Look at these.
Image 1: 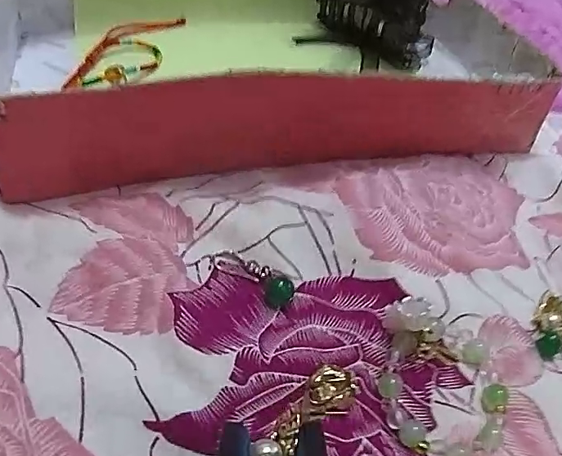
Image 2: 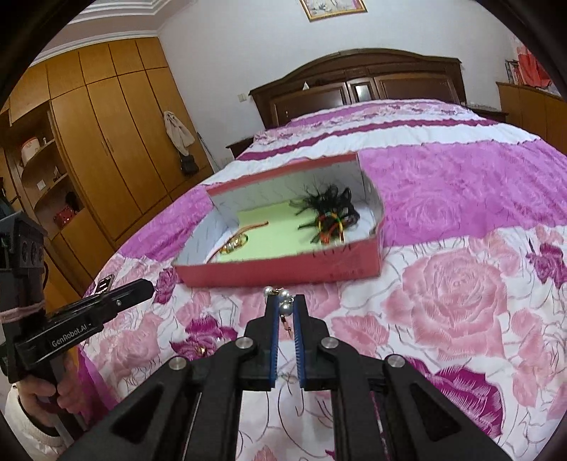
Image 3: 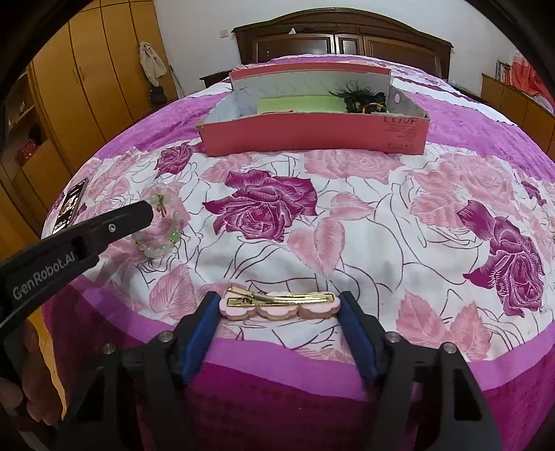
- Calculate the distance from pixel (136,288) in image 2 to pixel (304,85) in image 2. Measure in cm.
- roughly 208.4cm
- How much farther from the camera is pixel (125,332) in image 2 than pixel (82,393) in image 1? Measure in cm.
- 13.3cm
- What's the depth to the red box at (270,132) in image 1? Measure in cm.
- roughly 18.4cm
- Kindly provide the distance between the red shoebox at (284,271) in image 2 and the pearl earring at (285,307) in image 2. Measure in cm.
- roughly 11.2cm
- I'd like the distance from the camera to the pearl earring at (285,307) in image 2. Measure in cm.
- roughly 11.2cm
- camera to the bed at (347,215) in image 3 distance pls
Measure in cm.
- roughly 14.2cm
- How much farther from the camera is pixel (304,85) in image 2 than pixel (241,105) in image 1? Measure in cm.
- 140.3cm
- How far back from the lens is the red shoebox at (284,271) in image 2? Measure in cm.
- roughly 22.4cm
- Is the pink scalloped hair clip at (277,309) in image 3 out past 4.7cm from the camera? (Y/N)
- Y
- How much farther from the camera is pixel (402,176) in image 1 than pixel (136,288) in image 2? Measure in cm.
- 5.3cm
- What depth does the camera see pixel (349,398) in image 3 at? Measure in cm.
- roughly 6.4cm
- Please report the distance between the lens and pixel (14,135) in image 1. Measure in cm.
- roughly 14.7cm
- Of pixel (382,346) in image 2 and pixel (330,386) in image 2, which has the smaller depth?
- pixel (330,386) in image 2
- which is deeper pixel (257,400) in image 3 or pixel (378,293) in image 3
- pixel (378,293) in image 3
